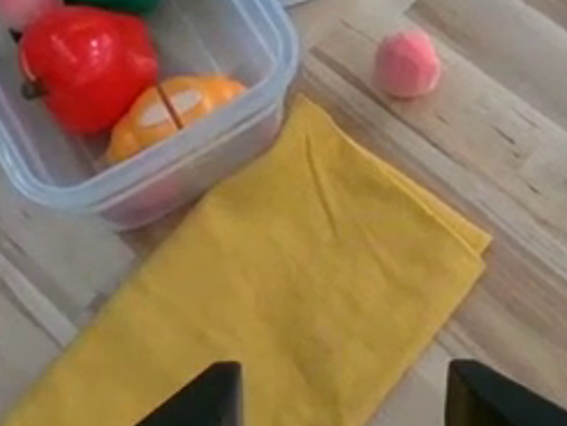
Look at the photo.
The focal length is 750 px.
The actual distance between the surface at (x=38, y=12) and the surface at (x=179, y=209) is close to 10.9cm.
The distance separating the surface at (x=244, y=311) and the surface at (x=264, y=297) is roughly 1.1cm.
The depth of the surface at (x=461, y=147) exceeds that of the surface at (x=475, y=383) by 26.6cm.
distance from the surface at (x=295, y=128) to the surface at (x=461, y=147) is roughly 8.2cm
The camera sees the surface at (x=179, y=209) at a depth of 35.7cm.
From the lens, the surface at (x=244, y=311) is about 33.3cm away.
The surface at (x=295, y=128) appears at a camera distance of 34.5cm.
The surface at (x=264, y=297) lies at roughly 33.5cm from the camera.
